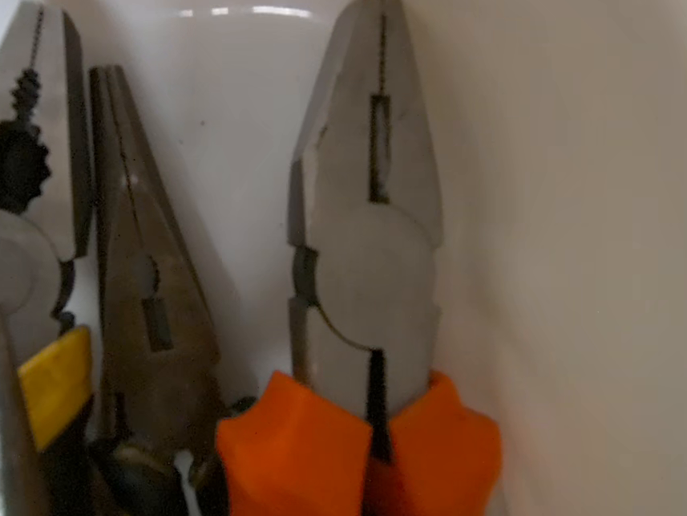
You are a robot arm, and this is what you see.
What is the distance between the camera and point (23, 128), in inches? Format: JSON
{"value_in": 3.1}
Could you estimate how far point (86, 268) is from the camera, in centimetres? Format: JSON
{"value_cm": 9.9}
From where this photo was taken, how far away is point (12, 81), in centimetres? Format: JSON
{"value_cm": 7.9}
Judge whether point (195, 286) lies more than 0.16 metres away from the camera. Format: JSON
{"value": false}
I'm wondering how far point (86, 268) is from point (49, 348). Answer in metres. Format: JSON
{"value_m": 0.025}
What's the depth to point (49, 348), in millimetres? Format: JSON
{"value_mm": 78}
